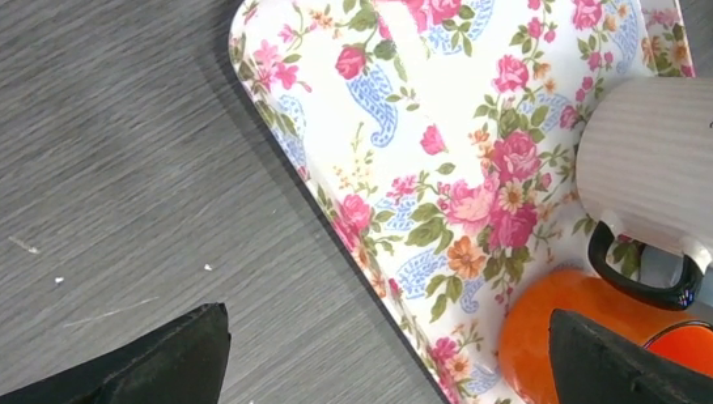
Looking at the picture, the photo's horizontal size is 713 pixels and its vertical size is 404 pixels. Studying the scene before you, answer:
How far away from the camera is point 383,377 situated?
0.294 m

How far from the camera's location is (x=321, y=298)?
0.883ft

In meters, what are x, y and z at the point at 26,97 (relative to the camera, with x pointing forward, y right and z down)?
(0.209, -0.115, -0.036)

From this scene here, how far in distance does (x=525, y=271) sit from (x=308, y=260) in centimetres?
12.5

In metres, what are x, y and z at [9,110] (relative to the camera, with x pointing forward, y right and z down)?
(0.208, -0.120, -0.031)

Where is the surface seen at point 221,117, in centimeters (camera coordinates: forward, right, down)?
(23.4, -5.3, -3.4)

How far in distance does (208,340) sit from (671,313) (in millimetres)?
208

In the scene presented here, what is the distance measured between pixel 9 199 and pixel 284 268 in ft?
0.355

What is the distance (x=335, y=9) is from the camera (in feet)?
0.778

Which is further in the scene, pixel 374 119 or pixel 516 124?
pixel 516 124

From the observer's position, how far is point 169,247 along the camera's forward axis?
238 mm

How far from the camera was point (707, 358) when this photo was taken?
0.256 meters

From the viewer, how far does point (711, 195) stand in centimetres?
22.1

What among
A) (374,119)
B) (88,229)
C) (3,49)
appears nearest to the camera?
(3,49)

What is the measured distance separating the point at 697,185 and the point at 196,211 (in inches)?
8.20

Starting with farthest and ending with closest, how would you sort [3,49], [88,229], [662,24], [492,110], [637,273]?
[637,273]
[662,24]
[492,110]
[88,229]
[3,49]

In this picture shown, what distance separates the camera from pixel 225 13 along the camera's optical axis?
0.226m

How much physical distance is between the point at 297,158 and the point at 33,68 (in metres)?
0.096

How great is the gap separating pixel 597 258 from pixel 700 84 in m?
0.093

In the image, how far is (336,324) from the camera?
0.904 feet

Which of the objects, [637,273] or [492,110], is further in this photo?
[637,273]

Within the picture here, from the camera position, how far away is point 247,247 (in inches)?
9.87

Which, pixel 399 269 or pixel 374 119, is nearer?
pixel 374 119
